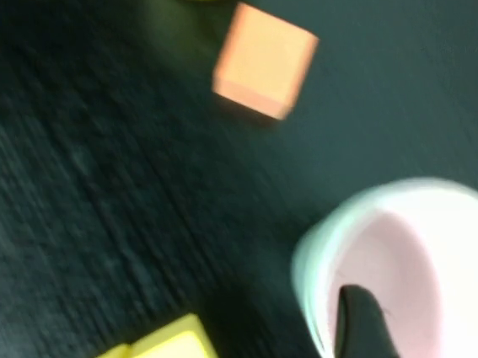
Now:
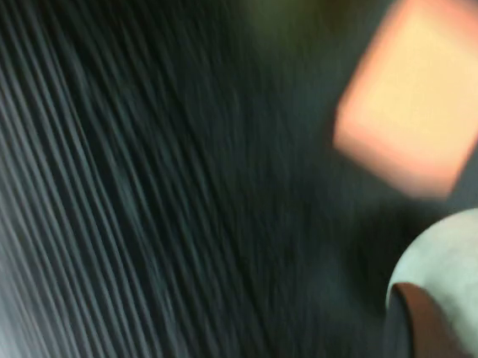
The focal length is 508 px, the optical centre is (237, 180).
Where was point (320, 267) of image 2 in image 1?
[236, 168]
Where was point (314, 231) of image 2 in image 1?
[227, 140]
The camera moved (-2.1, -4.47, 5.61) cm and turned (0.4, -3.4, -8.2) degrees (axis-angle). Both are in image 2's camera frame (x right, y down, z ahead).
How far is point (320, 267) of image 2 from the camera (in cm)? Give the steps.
In image 1: (236, 168)
Lens distortion: small
Corrected for the turn = (236, 168) rotated by (-0.4, 3.4, 8.2) degrees = (268, 174)
Disparity in y = 174 - 267 = -93 px
Pixels from centre = 174 - 180 = -6 px
Depth = (focal length × move down - pixels from centre × move ahead) / disparity = (508 × (-4.47) - (-6) × 5.61) / (-93) = (-2270.76 - (-33.66)) / (-93) = -2237.1 / (-93) = 24.1 cm
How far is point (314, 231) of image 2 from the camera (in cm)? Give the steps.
In image 1: (227, 140)
Lens distortion: small
Corrected for the turn = (227, 140) rotated by (-0.4, 3.4, 8.2) degrees = (263, 145)
Disparity in y = 145 - 231 = -86 px
Pixels from centre = 145 - 180 = -35 px
Depth = (focal length × move down - pixels from centre × move ahead) / disparity = (508 × (-4.47) - (-35) × 5.61) / (-86) = (-2270.76 - (-196.35)) / (-86) = -2074.41 / (-86) = 24.1 cm
